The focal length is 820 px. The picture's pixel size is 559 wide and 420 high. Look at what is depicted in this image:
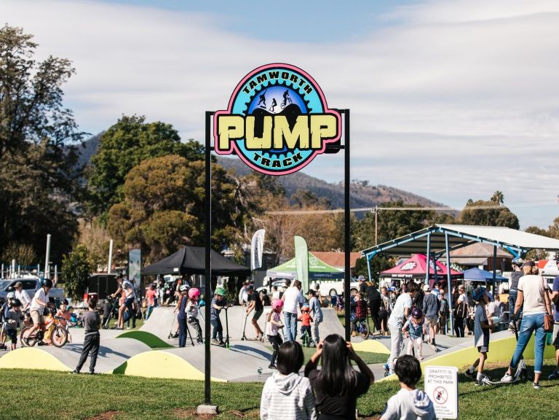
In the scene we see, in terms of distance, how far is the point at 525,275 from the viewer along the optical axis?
11.8 meters

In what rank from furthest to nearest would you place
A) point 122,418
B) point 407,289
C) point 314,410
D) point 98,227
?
1. point 98,227
2. point 407,289
3. point 122,418
4. point 314,410

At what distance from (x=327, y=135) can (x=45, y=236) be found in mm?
53120

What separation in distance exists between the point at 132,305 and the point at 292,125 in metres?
18.9

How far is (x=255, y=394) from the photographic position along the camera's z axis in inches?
511

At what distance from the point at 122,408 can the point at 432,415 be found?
6.07 metres

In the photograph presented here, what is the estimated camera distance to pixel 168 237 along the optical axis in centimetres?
6181

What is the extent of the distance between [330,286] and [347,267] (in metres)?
47.5

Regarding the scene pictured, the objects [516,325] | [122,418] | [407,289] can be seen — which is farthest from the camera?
[407,289]

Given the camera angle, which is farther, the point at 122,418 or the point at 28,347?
the point at 28,347

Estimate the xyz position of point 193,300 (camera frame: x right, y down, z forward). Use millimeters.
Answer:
(-2330, 2449, 22219)

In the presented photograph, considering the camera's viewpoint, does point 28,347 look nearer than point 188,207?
Yes

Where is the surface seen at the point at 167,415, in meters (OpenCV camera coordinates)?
(-1.52, 2.78, 11.02)

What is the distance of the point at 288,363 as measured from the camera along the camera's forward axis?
6.59m

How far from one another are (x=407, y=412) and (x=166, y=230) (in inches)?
2207

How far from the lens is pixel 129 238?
63.1 meters

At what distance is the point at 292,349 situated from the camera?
21.8ft

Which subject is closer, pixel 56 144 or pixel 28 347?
pixel 28 347

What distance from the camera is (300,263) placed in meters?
31.7

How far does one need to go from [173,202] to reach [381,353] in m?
45.4

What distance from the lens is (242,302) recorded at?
104 ft

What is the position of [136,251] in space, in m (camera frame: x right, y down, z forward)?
(-6.16, 1.77, 35.12)

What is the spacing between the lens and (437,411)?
28.2ft
